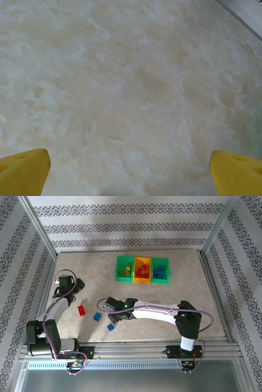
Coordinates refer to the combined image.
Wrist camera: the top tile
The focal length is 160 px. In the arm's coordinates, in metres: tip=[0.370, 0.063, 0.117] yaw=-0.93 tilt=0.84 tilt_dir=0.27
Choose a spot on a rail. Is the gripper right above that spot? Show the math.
Rail: at (245, 16)
Spot straight below the gripper: (95, 154)
Gap right in the picture ≈ 0.320 m
Gap up in the picture ≈ 0.300 m
Picture right, in the arm's axes = (cos(yaw), sin(yaw)) = (cos(-0.93), sin(-0.93)) = (0.598, -0.802)
Picture up, in the arm's axes = (-sin(yaw), cos(yaw)) = (0.802, 0.598)
Move = gap right × picture right + gap up × picture up = 0.320 × (0.598, -0.802) + 0.300 × (0.802, 0.598) = (0.432, -0.077) m
New position = tip + move = (0.370, 0.063) + (0.432, -0.077) = (0.802, -0.014) m
Distance to move = √(0.432² + (-0.077)²) = 0.439 m
Lined up (within 0.02 m)? 0.439 ≥ 0.02, so no
